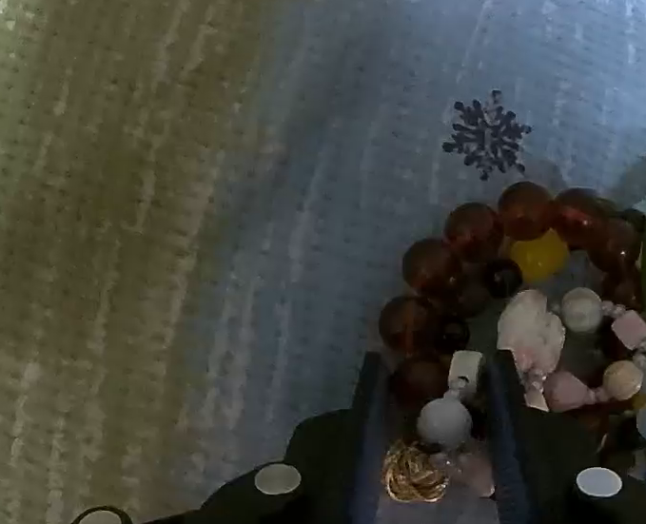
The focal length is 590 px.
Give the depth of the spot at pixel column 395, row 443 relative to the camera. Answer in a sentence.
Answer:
The camera is separated from the spot at pixel column 395, row 443 by 0.125 metres.
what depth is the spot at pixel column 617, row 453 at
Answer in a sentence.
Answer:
The scene depth at the spot at pixel column 617, row 453 is 0.131 metres.
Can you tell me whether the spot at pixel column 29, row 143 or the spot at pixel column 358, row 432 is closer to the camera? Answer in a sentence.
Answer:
Of the spot at pixel column 358, row 432 and the spot at pixel column 29, row 143, the one nearer the lens is the spot at pixel column 358, row 432.
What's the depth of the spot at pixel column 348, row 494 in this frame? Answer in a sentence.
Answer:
The spot at pixel column 348, row 494 sits 0.079 metres from the camera.
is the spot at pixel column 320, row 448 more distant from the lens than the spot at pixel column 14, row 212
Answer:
no
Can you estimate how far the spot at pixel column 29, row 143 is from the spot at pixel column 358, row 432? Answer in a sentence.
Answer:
distance from the spot at pixel column 358, row 432 to the spot at pixel column 29, row 143 is roughly 0.089 metres
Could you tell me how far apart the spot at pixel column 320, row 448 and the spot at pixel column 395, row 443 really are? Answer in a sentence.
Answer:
The segment joining the spot at pixel column 320, row 448 and the spot at pixel column 395, row 443 has a length of 0.040 metres.
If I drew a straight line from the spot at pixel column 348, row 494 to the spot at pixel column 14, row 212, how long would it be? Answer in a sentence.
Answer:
The spot at pixel column 14, row 212 lies at a distance from the spot at pixel column 348, row 494 of about 0.087 metres.
